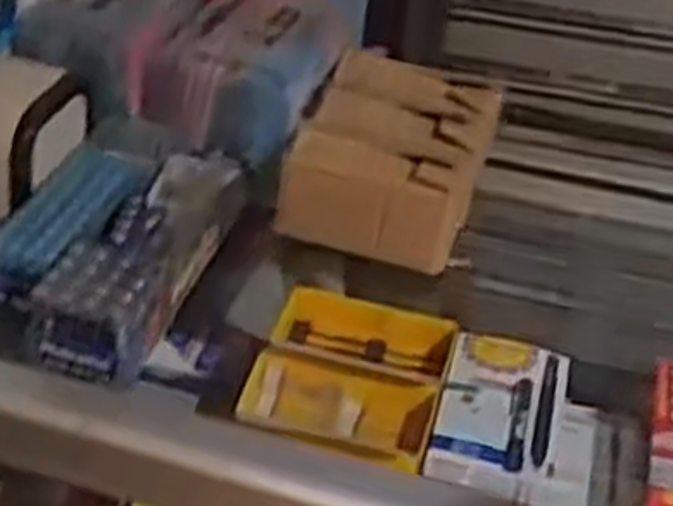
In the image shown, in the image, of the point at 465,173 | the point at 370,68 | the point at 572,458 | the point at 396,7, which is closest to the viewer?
the point at 465,173

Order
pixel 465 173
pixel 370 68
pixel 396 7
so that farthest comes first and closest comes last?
1. pixel 396 7
2. pixel 370 68
3. pixel 465 173

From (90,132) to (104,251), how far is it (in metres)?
0.143

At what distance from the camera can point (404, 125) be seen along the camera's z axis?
2.452 ft

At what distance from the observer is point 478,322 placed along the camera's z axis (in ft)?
4.286

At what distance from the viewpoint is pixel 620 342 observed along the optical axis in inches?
51.28

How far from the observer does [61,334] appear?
592mm

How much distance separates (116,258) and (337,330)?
0.360 meters

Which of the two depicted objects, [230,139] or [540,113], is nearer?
[230,139]

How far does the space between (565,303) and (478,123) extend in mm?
566

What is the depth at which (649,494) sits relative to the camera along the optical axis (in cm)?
82.0

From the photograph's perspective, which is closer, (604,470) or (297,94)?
(297,94)

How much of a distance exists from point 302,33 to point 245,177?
0.096 m

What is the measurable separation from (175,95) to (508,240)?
60.6cm

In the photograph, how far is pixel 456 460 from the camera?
0.833 meters

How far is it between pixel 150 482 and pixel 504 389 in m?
0.363

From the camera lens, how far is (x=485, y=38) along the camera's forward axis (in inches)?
46.36

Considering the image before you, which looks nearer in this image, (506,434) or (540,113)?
(506,434)

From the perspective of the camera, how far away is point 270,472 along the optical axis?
575mm

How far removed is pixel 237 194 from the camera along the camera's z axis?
0.748m

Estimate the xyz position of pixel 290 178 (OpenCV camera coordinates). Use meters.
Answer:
(-0.026, -0.042, 0.710)

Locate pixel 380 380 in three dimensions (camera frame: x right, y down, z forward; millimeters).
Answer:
(30, 89, 885)

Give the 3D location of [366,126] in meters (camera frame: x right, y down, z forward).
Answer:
(0.017, -0.074, 0.739)
